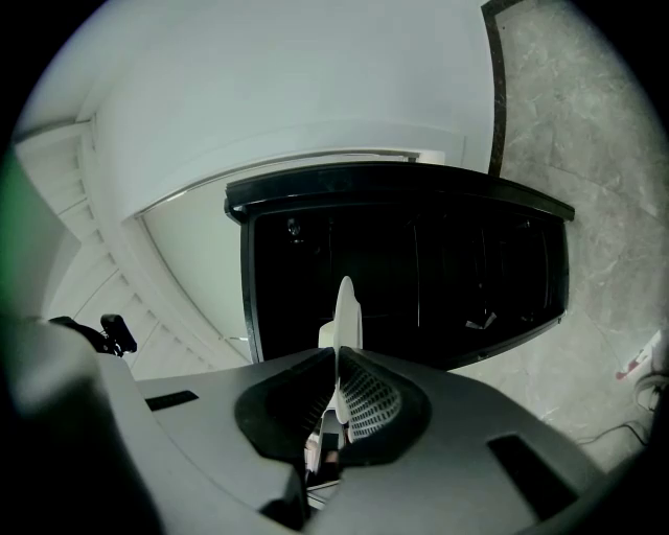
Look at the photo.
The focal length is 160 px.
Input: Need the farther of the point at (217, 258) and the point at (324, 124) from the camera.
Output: The point at (217, 258).
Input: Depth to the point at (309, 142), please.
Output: 53.0 cm.
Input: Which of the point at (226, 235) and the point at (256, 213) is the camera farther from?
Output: The point at (226, 235).
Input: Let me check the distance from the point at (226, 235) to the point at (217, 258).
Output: 25.7 cm.
